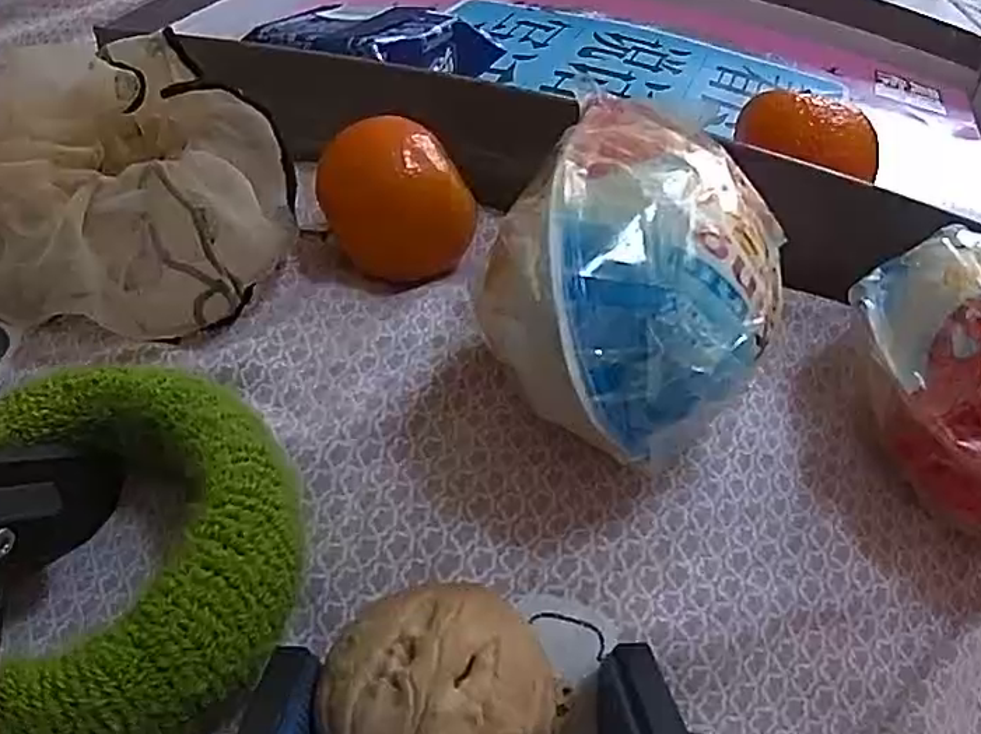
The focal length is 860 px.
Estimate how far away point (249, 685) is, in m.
0.111
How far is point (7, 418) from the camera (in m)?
0.134
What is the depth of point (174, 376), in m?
0.138
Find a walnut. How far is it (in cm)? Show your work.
Position in the image: (440, 691)
Edge pixels: (318, 707), (557, 707)
Size in pixels = 557 − 318 = 239 px
Physical size ≈ 3.0 cm
Depth = focal length × physical size ÷ size in pixels = 860 × 3.0 ÷ 239 = 10.8 cm
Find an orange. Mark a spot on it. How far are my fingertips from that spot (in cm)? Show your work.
Where the fingertips would meet: pixel (473, 685), depth ≈ 12.9 cm
Orange: pixel (392, 192), depth ≈ 17.5 cm
Ahead = object depth − fingertip depth = 17.5 − 12.9 = 4.6 cm
Right of the fingertips ≈ -1.7 cm
Down from the fingertips ≈ -9.0 cm
Distance = √(ahead² + right² + down²) = √(4.6² + (-1.7)² + (-9.0)²) = 10.2 cm
